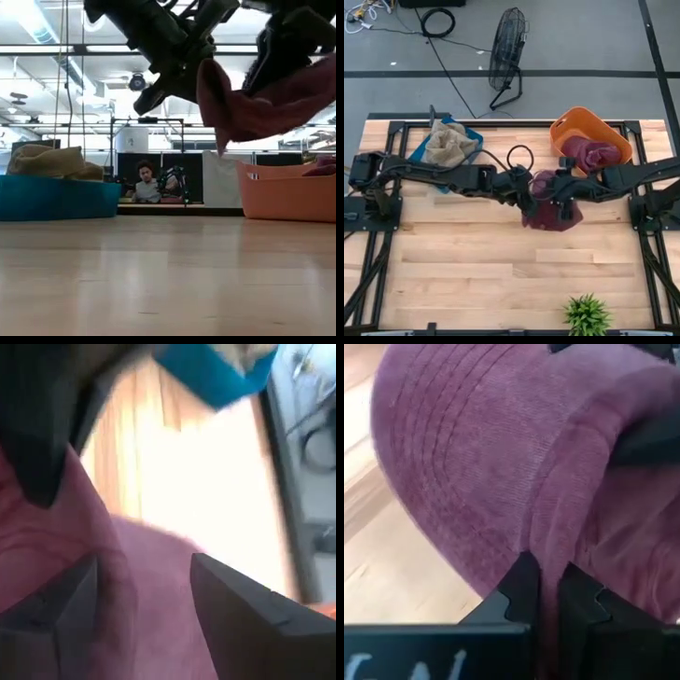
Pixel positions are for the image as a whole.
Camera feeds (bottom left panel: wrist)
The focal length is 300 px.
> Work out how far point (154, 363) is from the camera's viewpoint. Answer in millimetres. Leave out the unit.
388
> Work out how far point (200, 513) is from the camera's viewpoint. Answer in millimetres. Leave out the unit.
364
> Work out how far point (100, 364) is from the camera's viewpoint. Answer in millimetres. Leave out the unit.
107
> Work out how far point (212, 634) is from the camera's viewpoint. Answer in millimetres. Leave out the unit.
92
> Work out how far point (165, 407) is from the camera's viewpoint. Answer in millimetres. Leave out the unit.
379
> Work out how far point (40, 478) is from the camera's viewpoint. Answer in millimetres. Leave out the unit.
105
